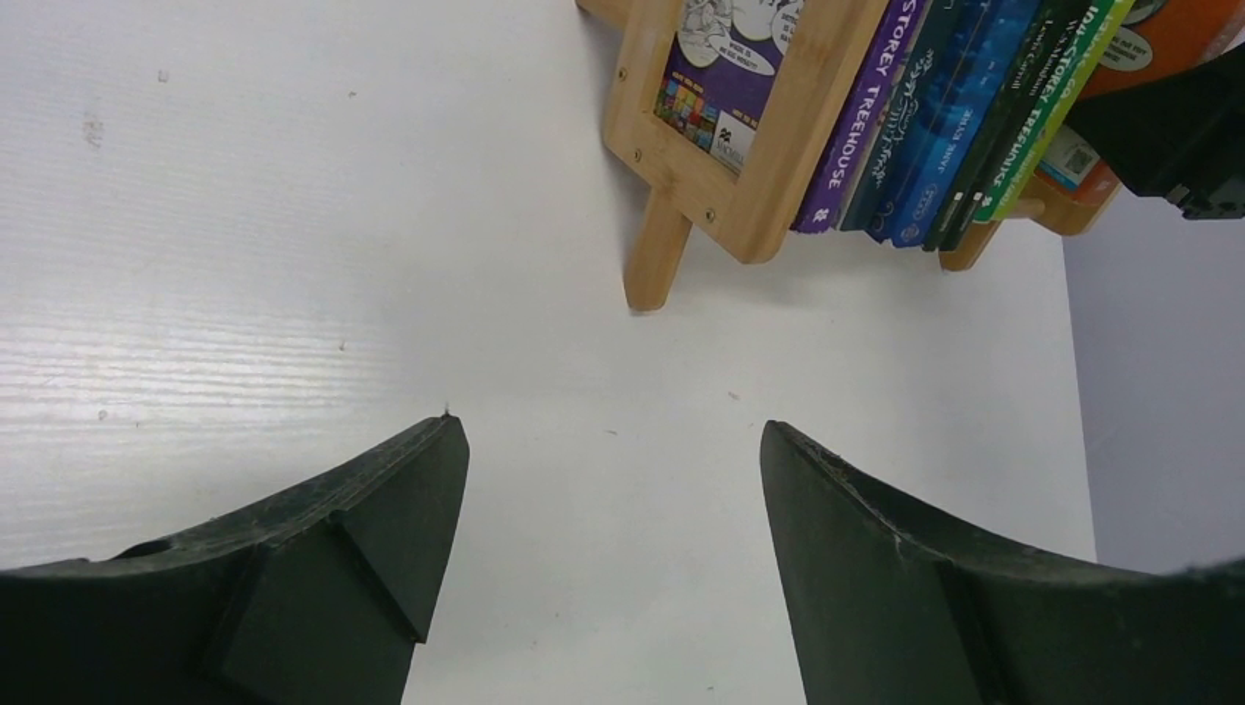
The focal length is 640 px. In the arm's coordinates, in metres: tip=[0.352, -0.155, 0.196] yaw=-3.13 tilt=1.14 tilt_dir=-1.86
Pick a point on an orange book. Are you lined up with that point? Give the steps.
Orange book: pixel (1178, 33)
Going straight down, the gripper lands at: (416, 446)
Error right in the picture ≈ 0.335 m
Error up in the picture ≈ 0.220 m
Picture right, in the arm's axes = (cos(yaw), sin(yaw)) = (cos(-3.13), sin(-3.13)) = (-1.000, -0.012)
Picture up, in the arm's axes = (-sin(yaw), cos(yaw)) = (0.012, -1.000)
Move = error right * picture right + error up * picture up = 0.335 * (-1.000, -0.012) + 0.220 * (0.012, -1.000) = (-0.332, -0.224) m
New position = tip + move = (0.352, -0.155) + (-0.332, -0.224) = (0.020, -0.379) m
Distance to move = sqrt((-0.332)^2 + (-0.224)^2) = 0.400 m
Lined up (within 0.02 m)? 0.400 >= 0.02, so no
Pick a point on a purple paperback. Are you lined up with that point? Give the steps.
Purple paperback: pixel (862, 116)
Going straight down, the gripper lands at: (416, 446)
Error right in the picture ≈ 0.139 m
Error up in the picture ≈ 0.137 m
Picture right, in the arm's axes = (cos(yaw), sin(yaw)) = (cos(-3.13), sin(-3.13)) = (-1.000, -0.012)
Picture up, in the arm's axes = (-sin(yaw), cos(yaw)) = (0.012, -1.000)
Move = error right * picture right + error up * picture up = 0.139 * (-1.000, -0.012) + 0.137 * (0.012, -1.000) = (-0.137, -0.139) m
New position = tip + move = (0.352, -0.155) + (-0.137, -0.139) = (0.215, -0.294) m
Distance to move = sqrt((-0.137)^2 + (-0.139)^2) = 0.195 m
Lined up (within 0.02 m)? 0.195 >= 0.02, so no
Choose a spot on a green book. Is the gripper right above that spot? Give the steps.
Green book: pixel (1051, 103)
Going straight down, the gripper lands at: (416, 446)
Error right in the picture ≈ 0.245 m
Error up in the picture ≈ 0.164 m
Picture right, in the arm's axes = (cos(yaw), sin(yaw)) = (cos(-3.13), sin(-3.13)) = (-1.000, -0.012)
Picture up, in the arm's axes = (-sin(yaw), cos(yaw)) = (0.012, -1.000)
Move = error right * picture right + error up * picture up = 0.245 * (-1.000, -0.012) + 0.164 * (0.012, -1.000) = (-0.243, -0.167) m
New position = tip + move = (0.352, -0.155) + (-0.243, -0.167) = (0.109, -0.322) m
Distance to move = sqrt((-0.243)^2 + (-0.167)^2) = 0.295 m
Lined up (within 0.02 m)? 0.295 >= 0.02, so no
